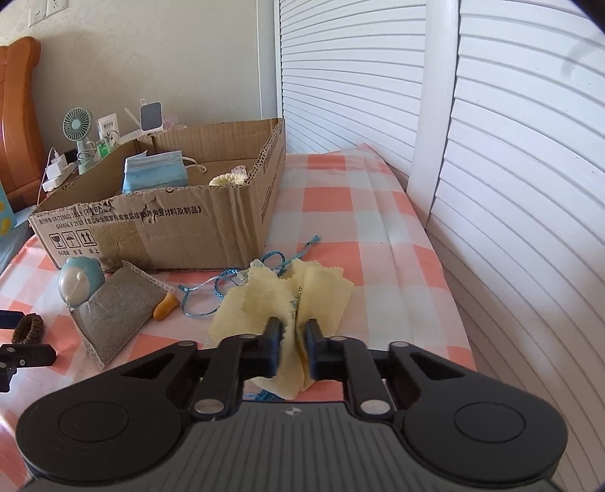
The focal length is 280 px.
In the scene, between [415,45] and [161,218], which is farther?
[415,45]

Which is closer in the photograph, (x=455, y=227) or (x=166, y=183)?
(x=455, y=227)

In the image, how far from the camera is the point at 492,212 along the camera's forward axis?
0.745 feet

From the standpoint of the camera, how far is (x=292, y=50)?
662mm

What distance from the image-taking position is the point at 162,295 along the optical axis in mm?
203

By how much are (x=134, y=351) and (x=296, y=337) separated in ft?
0.401

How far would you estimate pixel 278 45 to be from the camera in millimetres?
734

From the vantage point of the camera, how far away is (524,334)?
0.206 metres

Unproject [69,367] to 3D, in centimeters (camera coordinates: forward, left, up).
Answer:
(15.2, 17.2, -8.3)

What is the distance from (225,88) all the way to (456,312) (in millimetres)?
970

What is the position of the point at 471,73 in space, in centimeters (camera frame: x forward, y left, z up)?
(19.1, -17.3, 18.2)

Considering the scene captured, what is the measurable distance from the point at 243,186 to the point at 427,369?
0.148 m

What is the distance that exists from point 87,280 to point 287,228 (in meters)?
0.189

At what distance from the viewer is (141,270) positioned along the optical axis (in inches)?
8.96

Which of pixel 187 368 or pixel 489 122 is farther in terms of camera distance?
pixel 489 122

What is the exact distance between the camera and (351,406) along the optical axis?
0.204ft

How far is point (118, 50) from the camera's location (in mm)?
597

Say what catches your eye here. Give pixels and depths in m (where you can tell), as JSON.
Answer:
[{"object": "cardboard box", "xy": [170, 223], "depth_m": 0.194}, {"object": "yellow cloth", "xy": [321, 288]}]
